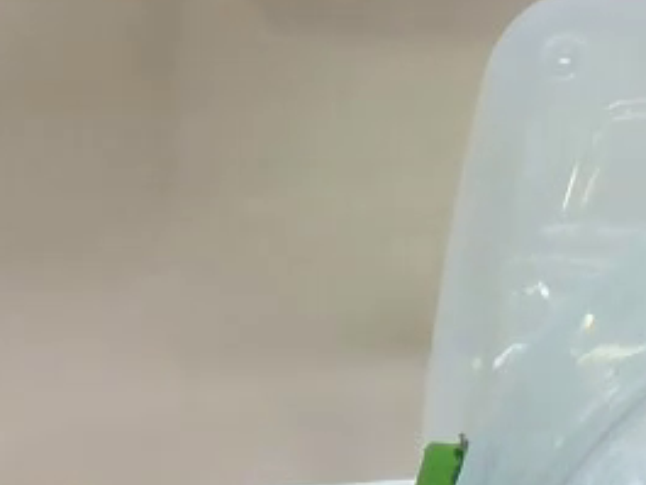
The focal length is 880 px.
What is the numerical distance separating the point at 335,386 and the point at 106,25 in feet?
0.632

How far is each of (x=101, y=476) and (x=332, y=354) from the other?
135 millimetres

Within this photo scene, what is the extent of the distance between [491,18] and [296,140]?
0.085m

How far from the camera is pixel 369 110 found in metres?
0.325

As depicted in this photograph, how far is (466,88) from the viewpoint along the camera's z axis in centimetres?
32.4

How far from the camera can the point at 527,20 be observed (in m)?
0.304

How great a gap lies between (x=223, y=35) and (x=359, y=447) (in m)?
0.216

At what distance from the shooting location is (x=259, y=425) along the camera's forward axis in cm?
40.9

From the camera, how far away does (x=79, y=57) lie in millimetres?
302

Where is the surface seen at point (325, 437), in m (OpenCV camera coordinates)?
(0.000, 0.093, 0.418)

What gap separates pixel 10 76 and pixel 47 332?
0.116 metres

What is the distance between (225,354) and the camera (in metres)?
0.383

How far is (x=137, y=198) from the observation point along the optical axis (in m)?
0.336

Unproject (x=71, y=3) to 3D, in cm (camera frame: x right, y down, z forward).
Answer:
(-8.8, -8.2, 29.1)

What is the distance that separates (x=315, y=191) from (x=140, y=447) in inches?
6.26

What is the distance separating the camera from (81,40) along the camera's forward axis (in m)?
0.298

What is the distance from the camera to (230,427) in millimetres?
408

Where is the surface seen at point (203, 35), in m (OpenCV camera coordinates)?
(-0.042, -0.072, 0.303)
